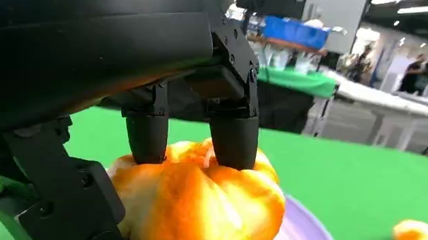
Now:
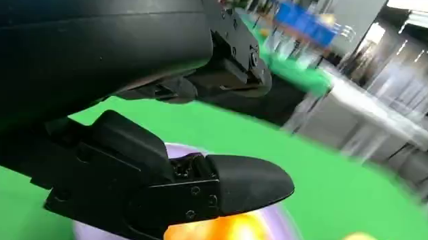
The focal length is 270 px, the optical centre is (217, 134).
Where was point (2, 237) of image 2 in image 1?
out of view
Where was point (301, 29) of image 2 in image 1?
[290, 38]
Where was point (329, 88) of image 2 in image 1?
[337, 85]
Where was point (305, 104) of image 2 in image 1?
[316, 108]
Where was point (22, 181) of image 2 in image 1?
out of view
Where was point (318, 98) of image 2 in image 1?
[328, 99]
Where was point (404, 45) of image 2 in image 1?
[403, 37]
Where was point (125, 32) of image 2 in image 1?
on the gripper
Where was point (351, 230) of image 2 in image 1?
[402, 218]
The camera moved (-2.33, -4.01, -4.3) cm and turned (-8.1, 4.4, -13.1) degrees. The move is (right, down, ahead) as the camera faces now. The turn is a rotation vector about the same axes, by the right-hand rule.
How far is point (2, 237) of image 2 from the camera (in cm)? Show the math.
Same point in image 1: out of view, so can't triangulate
Depth ~ 17.1 cm
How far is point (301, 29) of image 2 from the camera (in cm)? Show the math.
Same point in image 1: (290, 38)
Lens distortion: small
Without the rotation = (290, 38) rotated by (8.1, -4.4, 13.1) degrees = (297, 13)
Shift in y = 13 - 29 = -16 px
Pixels from centre = 13 - 134 = -121 px
Depth = (focal length * move down - pixels from centre * move ahead) / shift = (270 * (-4.01) - (-121) * (-4.3)) / (-16) = (-1082.7 - 520.3) / (-16) = -1603 / (-16) = 100.2 cm
